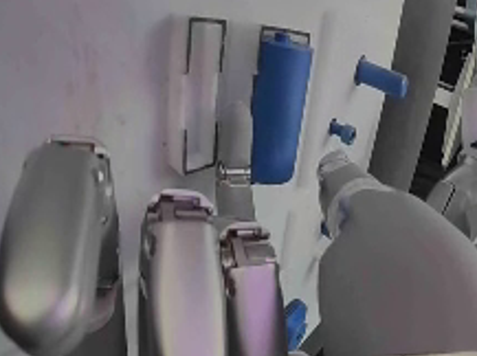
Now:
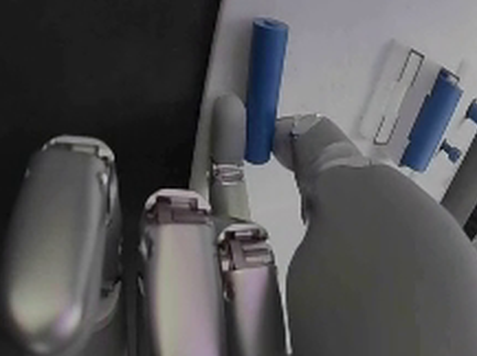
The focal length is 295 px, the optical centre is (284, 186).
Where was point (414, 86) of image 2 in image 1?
[226, 65]
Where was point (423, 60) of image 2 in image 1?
[229, 28]
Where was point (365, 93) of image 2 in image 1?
[153, 109]
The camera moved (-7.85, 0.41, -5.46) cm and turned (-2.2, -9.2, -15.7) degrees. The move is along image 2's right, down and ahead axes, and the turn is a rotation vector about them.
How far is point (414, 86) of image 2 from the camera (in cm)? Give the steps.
Same point in image 1: (226, 65)
Lens distortion: too large to triangulate
Depth: about 18.2 cm
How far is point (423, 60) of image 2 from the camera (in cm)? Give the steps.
Same point in image 1: (229, 28)
Lens distortion: too large to triangulate
Depth: about 17.2 cm
